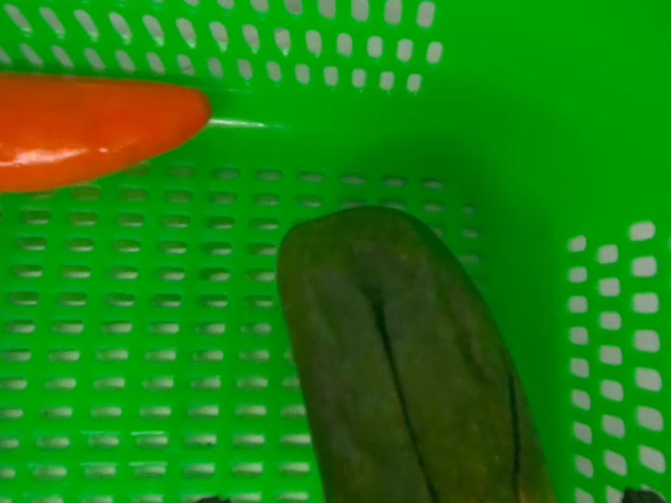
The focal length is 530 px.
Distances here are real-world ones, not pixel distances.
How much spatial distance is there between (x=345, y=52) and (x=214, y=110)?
42mm

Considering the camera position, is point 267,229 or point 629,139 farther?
point 267,229

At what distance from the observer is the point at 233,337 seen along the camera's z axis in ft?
0.50

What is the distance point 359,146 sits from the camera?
0.503 feet

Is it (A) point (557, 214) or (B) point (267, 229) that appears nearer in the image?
(A) point (557, 214)

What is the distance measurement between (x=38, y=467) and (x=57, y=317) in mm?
35

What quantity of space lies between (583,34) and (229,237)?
0.337 ft

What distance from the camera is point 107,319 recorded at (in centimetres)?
15.3

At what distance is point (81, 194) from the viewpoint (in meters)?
0.16

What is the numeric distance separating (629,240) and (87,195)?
0.457 feet

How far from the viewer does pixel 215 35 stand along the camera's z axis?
0.13 metres

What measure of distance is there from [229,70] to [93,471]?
10.2 centimetres

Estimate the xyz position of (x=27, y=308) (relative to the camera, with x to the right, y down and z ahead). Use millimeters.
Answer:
(-78, 13, 153)

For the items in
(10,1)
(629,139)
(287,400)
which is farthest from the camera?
(287,400)

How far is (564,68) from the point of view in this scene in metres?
0.11

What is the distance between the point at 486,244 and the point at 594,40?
6.5cm

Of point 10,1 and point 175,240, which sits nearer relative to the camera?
point 10,1

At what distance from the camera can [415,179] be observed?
0.504ft

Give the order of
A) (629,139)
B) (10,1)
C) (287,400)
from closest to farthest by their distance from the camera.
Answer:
(629,139), (10,1), (287,400)

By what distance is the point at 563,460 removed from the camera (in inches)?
5.16

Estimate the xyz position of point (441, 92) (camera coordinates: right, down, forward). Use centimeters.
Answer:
(2.9, -4.0, 13.8)

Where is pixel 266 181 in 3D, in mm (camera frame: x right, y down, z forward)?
(-18, -19, 155)

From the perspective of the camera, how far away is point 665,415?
99 millimetres
